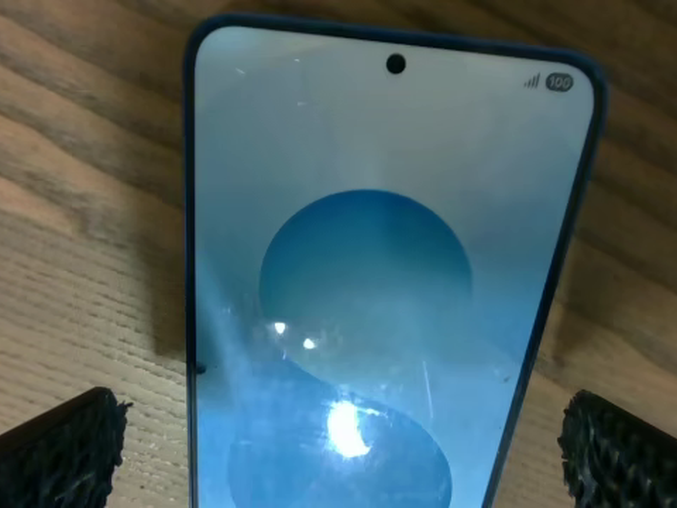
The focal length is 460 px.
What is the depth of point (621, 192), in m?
0.09
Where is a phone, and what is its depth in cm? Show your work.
Location: (391, 146)
Edges: (186, 261), (562, 261)
Span in the image = 562 - 186 = 376 px
Real span ≈ 7.6 cm
Distance from the camera = focal length × real span / span in the image = 460 × 7.6 / 376 = 9.3 cm
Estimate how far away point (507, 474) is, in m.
0.12
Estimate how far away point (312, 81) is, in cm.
8.1
